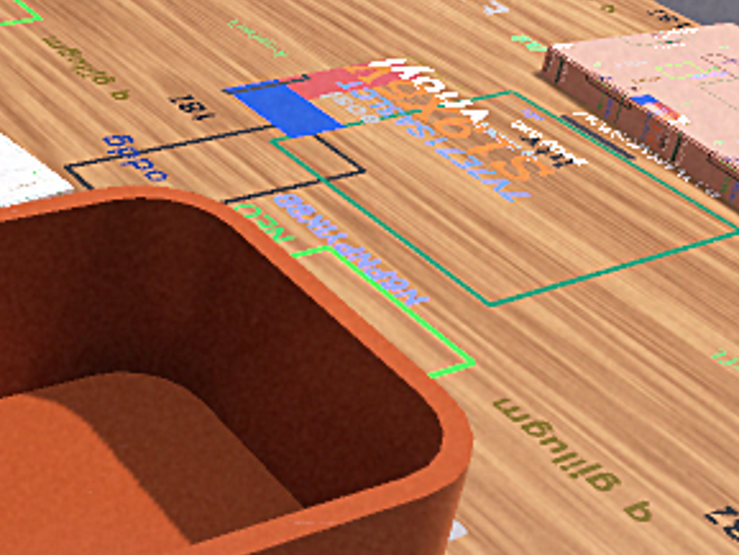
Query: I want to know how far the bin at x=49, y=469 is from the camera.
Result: 0.494 metres
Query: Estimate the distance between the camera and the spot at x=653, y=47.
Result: 0.850 metres
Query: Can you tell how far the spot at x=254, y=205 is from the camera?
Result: 0.668 metres
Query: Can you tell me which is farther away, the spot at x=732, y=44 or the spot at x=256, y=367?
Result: The spot at x=732, y=44
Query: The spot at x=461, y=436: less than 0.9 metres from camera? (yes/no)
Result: Yes
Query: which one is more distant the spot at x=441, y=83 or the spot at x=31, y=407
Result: The spot at x=441, y=83
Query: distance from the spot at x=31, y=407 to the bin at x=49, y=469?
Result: 0.032 metres
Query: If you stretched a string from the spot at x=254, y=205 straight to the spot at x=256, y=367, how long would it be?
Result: 0.170 metres
